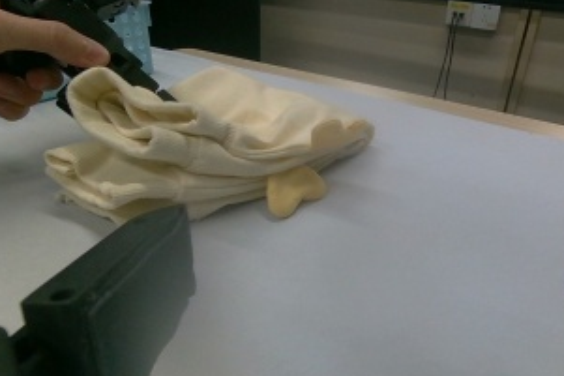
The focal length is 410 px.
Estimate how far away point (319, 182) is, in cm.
27.8
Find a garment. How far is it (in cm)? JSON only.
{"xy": [218, 144], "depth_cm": 23.3}
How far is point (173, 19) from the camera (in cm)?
118.9
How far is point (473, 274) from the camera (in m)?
0.219
